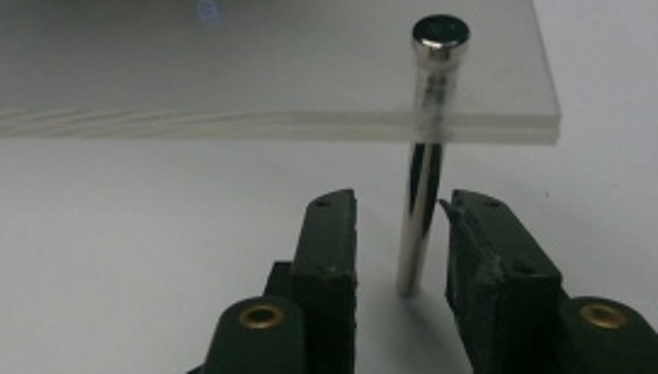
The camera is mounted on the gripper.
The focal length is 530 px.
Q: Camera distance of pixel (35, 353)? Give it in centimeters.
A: 12.7 centimeters
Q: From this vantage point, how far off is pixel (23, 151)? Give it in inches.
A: 6.2 inches
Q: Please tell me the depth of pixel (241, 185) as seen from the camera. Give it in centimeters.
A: 14.4 centimeters
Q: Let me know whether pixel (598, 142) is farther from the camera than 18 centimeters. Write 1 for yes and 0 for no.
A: 0
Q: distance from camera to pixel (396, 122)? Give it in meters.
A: 0.064 meters
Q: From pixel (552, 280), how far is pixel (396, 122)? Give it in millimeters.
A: 28 millimeters
